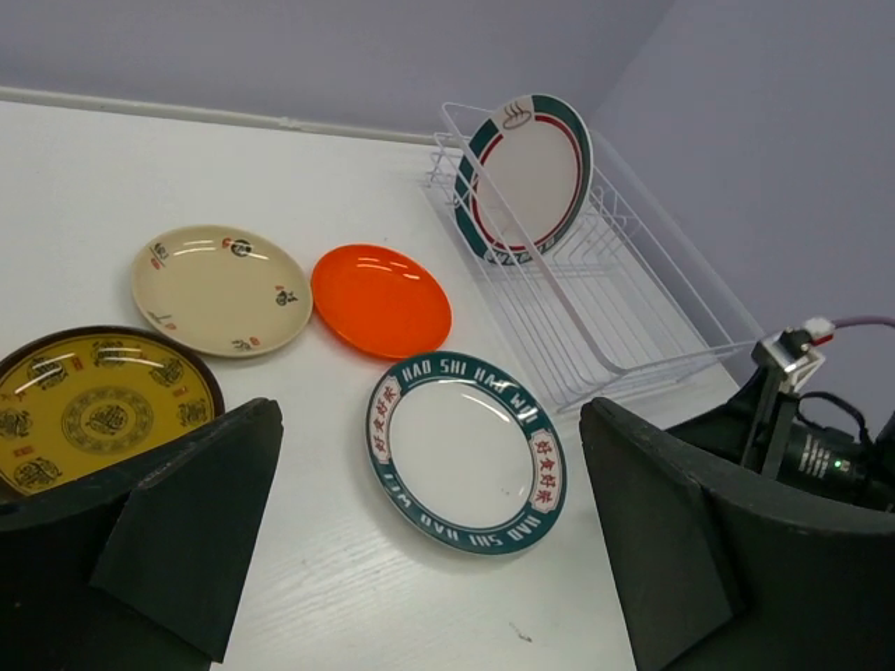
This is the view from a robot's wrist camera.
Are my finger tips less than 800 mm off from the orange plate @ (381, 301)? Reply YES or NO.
YES.
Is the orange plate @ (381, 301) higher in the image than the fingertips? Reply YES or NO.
YES.
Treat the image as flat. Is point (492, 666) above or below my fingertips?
Below.
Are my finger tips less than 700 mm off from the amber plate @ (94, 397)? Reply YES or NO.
YES.
